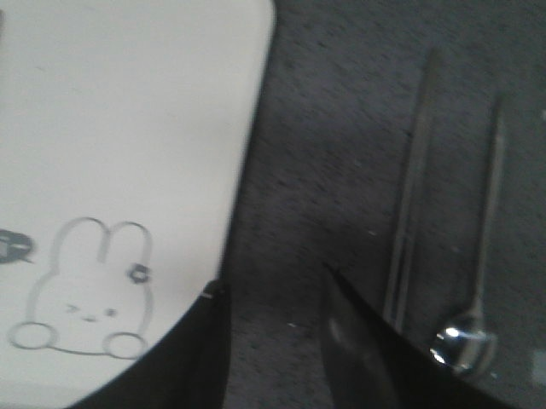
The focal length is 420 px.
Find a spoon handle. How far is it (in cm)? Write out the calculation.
Pixel: (497, 148)
Opposite edges: (478, 313), (503, 96)
Span in pixels = √((503 - 478)² + (313 - 96)²) = 218 px
Real span ≈ 13.7 cm
Depth = focal length · real span / span in pixels = 420 · 13.7 / 218 = 26.4 cm
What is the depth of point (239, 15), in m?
0.252
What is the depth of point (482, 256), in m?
0.255
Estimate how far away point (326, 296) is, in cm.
11.2
